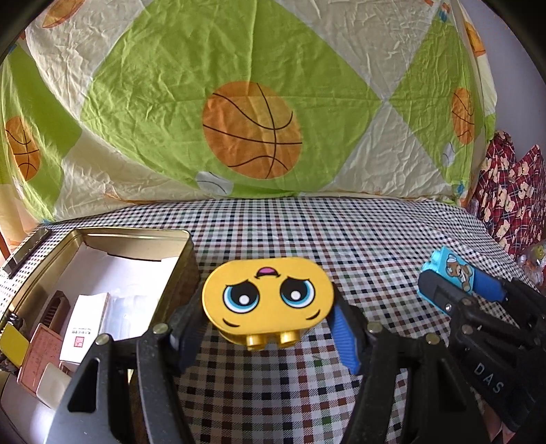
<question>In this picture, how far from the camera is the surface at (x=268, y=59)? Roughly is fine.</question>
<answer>24 cm or so.</answer>
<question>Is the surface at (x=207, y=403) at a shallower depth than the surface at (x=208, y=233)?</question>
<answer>yes</answer>
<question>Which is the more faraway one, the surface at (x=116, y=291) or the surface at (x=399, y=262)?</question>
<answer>I think the surface at (x=399, y=262).</answer>
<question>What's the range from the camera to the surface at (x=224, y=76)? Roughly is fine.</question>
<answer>I'd say 25 cm.</answer>
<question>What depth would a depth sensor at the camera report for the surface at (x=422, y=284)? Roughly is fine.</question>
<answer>It's about 12 cm away.</answer>
